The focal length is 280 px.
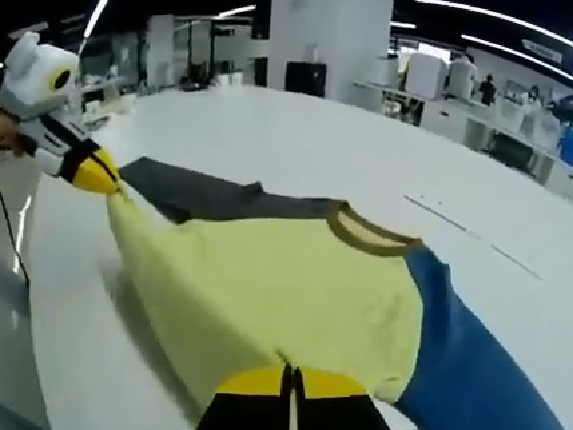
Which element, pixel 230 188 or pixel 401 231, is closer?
pixel 401 231

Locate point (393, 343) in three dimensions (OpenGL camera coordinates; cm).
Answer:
(9.3, -11.0, -21.4)

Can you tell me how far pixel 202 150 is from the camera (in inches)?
24.21

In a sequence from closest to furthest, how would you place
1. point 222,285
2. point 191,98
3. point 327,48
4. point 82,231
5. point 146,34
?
point 222,285
point 82,231
point 191,98
point 327,48
point 146,34

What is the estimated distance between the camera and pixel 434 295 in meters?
0.268

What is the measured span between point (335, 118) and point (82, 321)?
36.25 inches

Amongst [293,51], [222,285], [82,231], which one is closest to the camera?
[222,285]

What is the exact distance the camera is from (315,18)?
2.453 m

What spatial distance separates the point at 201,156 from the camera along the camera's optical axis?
1.892 ft

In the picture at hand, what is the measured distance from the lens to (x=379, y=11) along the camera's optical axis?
8.263 feet

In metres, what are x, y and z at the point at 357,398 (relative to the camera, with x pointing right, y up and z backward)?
(0.023, -0.058, -0.074)

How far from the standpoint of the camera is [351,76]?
2.743 meters

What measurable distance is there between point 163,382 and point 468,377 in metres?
0.265

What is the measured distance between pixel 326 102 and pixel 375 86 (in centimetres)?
148.3

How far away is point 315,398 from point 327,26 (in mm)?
3105

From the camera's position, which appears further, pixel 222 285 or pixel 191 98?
pixel 191 98

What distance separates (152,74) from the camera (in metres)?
5.198

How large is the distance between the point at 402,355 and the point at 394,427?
0.212ft

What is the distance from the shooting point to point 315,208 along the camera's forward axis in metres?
0.406

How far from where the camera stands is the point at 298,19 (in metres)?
2.601

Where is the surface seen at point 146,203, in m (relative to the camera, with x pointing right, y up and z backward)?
(-0.224, 0.022, -0.414)

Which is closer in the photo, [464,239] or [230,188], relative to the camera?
[464,239]

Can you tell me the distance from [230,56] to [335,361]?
22.129 ft
